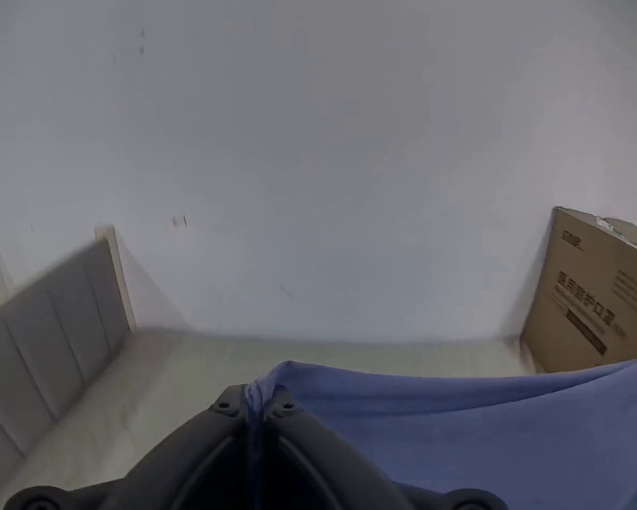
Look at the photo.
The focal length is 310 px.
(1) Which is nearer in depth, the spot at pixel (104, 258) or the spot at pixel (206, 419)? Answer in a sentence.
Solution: The spot at pixel (206, 419) is in front.
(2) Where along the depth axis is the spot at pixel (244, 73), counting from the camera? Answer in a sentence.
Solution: That's 28.9 inches.
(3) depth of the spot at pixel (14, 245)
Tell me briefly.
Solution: Depth: 34.7 inches.
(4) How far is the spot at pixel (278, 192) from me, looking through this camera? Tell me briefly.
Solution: Estimated at 33.7 inches.
